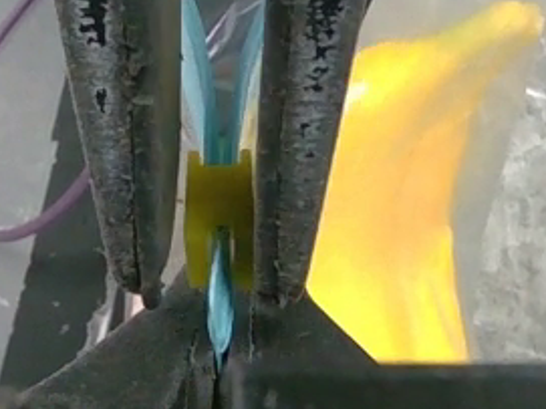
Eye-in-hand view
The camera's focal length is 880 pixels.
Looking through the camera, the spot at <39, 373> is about 492 mm away.
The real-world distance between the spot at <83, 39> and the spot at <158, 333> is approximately 35 mm.
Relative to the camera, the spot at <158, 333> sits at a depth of 97 mm.
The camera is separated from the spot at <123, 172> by 86 mm.
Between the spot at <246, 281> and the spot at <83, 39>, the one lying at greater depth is the spot at <246, 281>.
